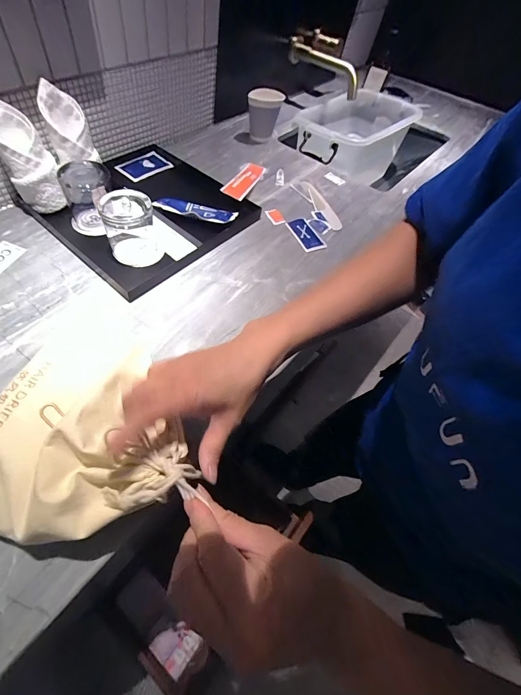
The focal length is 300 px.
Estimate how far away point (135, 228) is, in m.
0.431
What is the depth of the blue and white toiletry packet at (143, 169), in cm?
65.0
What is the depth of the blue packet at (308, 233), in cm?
57.0
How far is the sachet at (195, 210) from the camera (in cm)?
54.9
